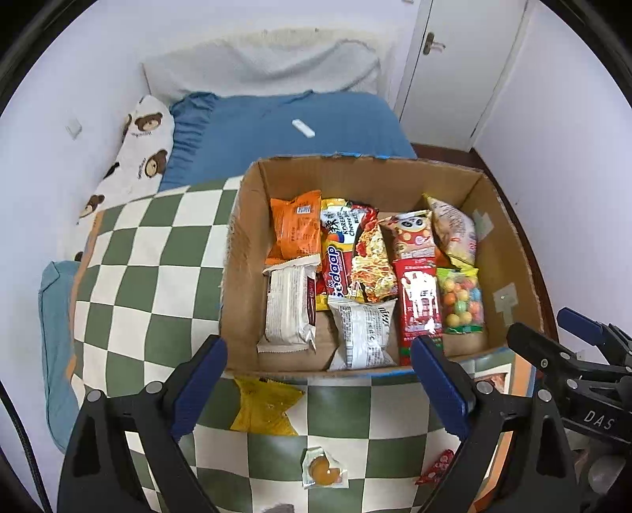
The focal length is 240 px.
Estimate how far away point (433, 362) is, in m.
0.09
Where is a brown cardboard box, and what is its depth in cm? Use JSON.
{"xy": [394, 184], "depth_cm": 32.4}
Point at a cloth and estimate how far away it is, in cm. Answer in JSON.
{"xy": [220, 136], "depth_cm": 100.7}
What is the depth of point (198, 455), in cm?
22.7
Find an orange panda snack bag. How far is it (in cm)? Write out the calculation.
Location: (297, 218)
Edges: (274, 227), (319, 227)
Span in the image = 319 - 274 = 45 px
Physical span ≈ 5.9 cm
Depth = focal length × physical span / span in the image = 240 × 5.9 / 45 = 31.5 cm
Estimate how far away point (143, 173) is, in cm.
83.8
